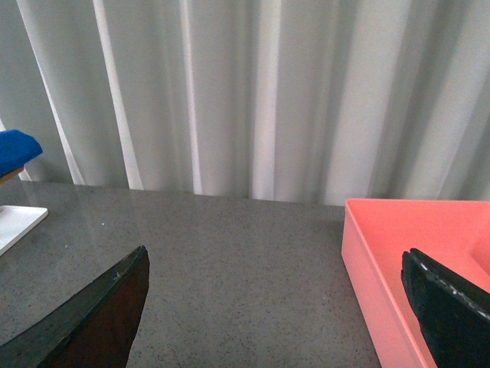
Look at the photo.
Sideways and up-down adjustment to point the claw at the pink bin seen at (x=377, y=287)? I need it in centimetres. Round it. Write numbers in words.
Fifteen centimetres to the right, twenty-one centimetres down
How much more must the gripper move forward for its fingers to be level with the pink bin seen at (x=377, y=287)? I need it in centimetres. Round it. Write numbers in words.
Eighteen centimetres
